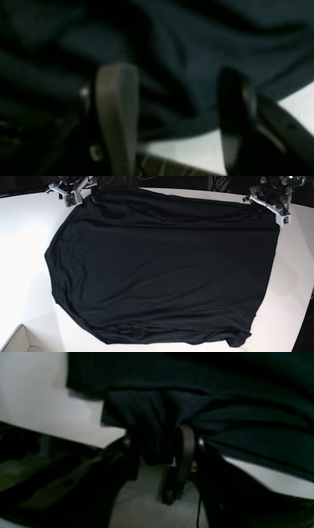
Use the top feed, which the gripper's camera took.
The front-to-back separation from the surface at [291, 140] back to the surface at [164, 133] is 72 mm.
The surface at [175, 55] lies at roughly 143 mm from the camera.
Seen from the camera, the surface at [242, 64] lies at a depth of 145 mm.
